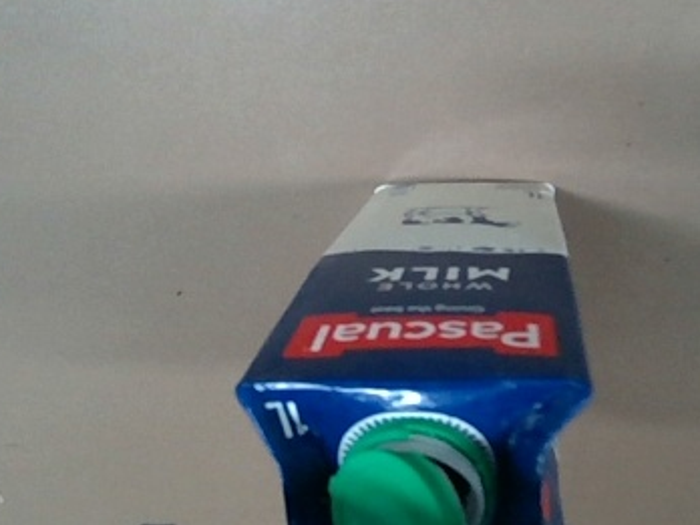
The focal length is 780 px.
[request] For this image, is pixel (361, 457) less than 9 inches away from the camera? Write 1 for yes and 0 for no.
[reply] 1
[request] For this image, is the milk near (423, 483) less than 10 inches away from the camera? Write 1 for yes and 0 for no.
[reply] 1
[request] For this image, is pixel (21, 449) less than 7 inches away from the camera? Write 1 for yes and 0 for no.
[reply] 0
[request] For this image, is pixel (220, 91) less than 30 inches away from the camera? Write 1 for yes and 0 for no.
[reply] 1
